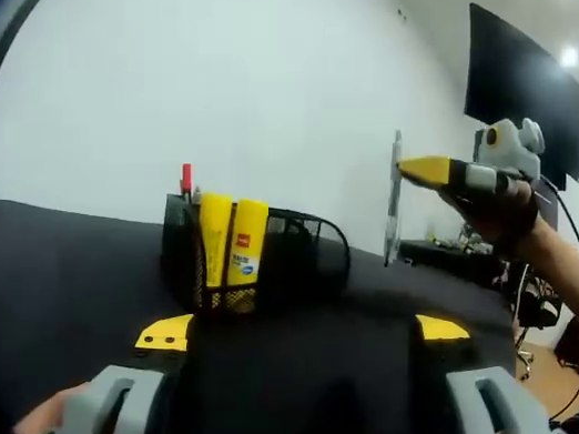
Comparing the white wall at [171, 82] with the red pen at [185, 179], the nearer to the camera is the red pen.
As far as I can tell, the spot at [375, 203] is 106.3 centimeters from the camera.
distance from the spot at [487, 175] to the spot at [220, 58] is roughly 67.0 centimeters
From the viewpoint of this photo, the spot at [170, 121] is 49.7 centimeters away.
